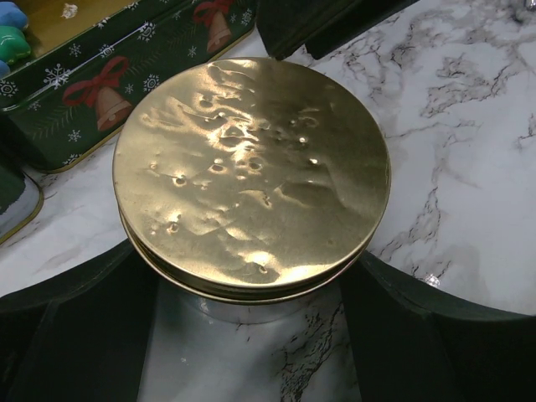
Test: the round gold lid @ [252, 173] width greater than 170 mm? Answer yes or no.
No.
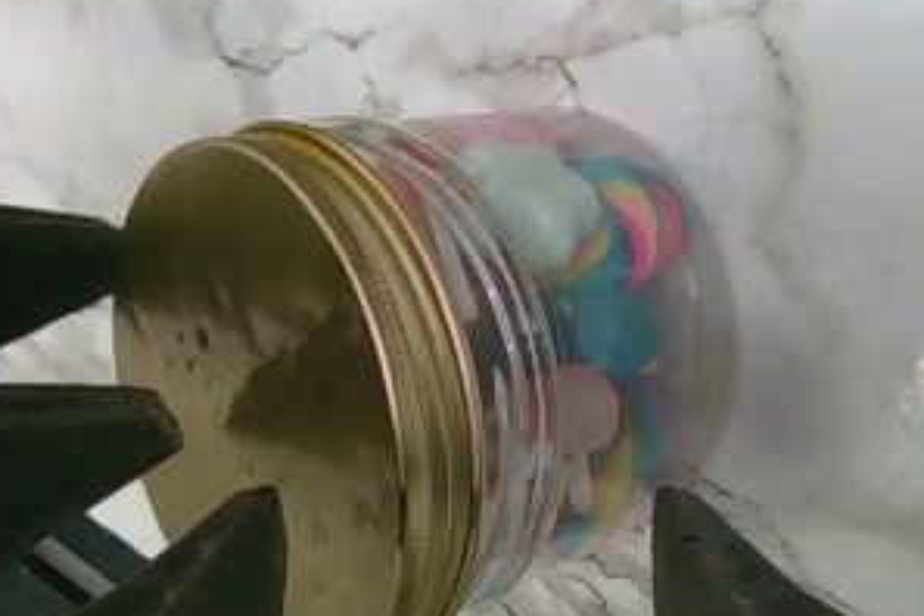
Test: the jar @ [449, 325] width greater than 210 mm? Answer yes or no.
No.
